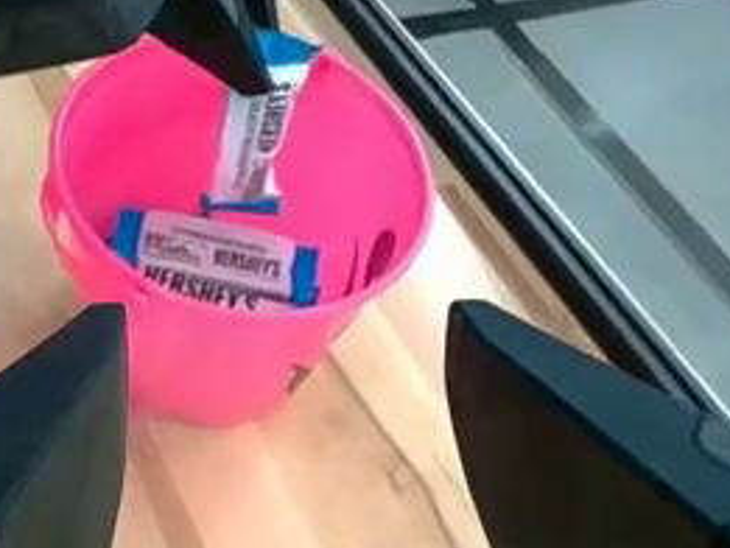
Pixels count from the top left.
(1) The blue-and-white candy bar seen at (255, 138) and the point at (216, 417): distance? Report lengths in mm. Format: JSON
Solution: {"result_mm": 120}
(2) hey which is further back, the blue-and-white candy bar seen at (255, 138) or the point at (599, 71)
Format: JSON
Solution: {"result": "point at (599, 71)"}
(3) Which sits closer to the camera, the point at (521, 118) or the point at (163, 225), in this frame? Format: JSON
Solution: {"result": "point at (163, 225)"}
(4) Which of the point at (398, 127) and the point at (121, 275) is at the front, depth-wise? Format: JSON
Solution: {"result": "point at (121, 275)"}
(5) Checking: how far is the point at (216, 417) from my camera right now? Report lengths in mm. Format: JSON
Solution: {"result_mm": 389}
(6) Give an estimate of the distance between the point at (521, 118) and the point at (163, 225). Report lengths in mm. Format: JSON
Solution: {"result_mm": 1619}
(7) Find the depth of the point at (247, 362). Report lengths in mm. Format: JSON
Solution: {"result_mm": 337}
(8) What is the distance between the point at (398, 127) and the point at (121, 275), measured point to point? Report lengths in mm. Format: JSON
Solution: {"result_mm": 137}
